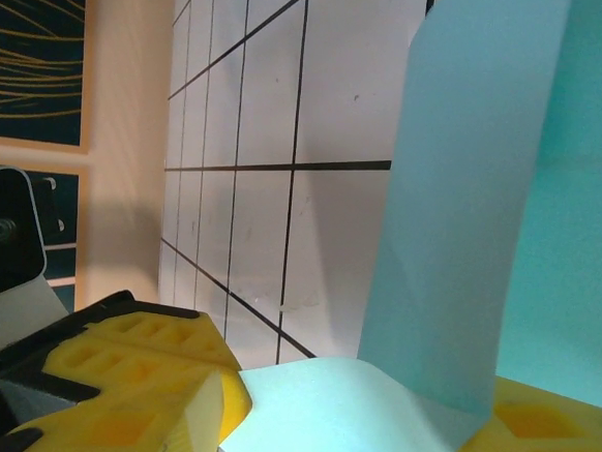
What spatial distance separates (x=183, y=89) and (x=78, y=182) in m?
0.25

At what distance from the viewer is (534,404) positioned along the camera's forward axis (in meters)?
0.07

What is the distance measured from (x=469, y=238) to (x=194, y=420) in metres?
0.09

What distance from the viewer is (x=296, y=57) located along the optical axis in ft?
0.80

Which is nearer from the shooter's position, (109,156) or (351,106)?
(351,106)

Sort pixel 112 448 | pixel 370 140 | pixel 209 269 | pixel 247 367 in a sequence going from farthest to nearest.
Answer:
1. pixel 209 269
2. pixel 247 367
3. pixel 370 140
4. pixel 112 448

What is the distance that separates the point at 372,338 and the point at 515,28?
4.62 inches

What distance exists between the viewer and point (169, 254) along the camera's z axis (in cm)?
54.7

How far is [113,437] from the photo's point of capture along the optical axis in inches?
2.88

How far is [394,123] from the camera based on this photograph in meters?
0.16

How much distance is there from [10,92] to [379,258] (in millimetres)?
625

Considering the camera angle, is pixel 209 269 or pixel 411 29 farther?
pixel 209 269

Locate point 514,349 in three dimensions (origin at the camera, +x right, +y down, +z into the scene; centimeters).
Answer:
(6.2, 3.6, 11.5)

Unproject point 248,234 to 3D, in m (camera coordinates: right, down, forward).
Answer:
(-0.038, 0.006, 0.299)

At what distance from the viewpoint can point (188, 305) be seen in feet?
1.48

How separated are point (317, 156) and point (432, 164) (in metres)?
0.09

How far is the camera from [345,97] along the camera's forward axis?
19.5 cm

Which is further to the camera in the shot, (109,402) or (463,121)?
(463,121)

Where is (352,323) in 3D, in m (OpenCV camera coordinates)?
(0.023, 0.044, 0.185)

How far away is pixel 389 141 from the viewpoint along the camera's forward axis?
0.17 meters

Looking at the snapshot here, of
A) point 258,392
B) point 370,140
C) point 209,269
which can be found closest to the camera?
point 258,392

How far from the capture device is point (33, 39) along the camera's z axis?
22.82 inches

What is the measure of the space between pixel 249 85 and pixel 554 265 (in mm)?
256
